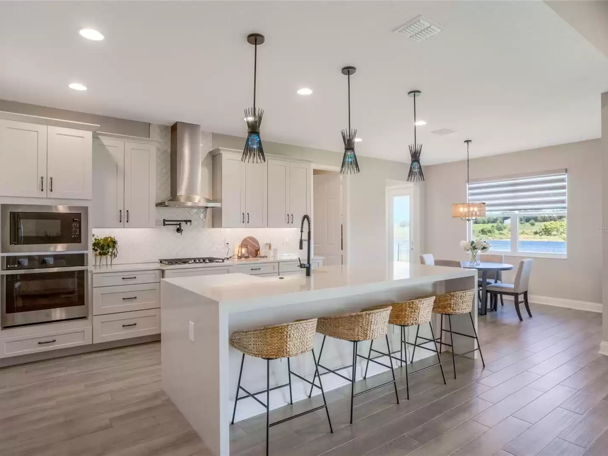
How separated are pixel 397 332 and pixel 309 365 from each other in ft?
3.61

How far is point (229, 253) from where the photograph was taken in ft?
18.3

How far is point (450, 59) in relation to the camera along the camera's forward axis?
10.2 feet

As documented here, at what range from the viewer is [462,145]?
632 centimetres

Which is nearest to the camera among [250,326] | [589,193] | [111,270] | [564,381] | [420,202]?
[250,326]

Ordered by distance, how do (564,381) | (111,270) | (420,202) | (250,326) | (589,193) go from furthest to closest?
(420,202), (589,193), (111,270), (564,381), (250,326)

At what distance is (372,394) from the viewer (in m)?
3.04

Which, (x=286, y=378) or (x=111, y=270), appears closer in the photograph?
(x=286, y=378)

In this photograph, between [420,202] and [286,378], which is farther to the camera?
[420,202]

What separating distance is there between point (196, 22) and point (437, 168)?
21.6 ft

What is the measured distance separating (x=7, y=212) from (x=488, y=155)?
730cm

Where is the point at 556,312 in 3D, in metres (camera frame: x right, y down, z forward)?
(3.83, 1.28, 5.96)

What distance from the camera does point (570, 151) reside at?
6.31 meters

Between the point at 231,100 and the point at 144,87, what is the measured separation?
0.85 meters

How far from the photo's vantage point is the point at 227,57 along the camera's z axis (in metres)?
3.03

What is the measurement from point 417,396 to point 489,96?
3.00 m

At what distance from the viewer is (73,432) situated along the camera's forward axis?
2455 mm

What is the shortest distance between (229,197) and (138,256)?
1394mm

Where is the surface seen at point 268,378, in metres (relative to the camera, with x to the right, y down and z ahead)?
(-0.21, 0.87, 2.23)

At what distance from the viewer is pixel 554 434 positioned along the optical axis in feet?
8.15

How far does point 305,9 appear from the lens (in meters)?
2.38

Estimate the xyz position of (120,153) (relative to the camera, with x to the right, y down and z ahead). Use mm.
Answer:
(-2139, -867, 4415)
